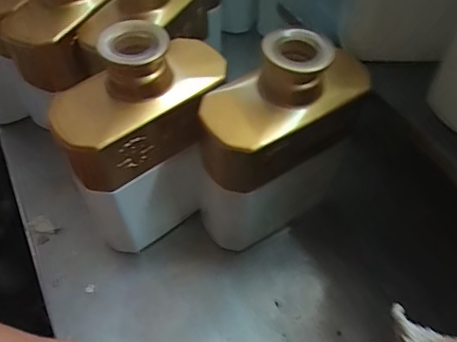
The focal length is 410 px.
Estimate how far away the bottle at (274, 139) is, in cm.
27.5
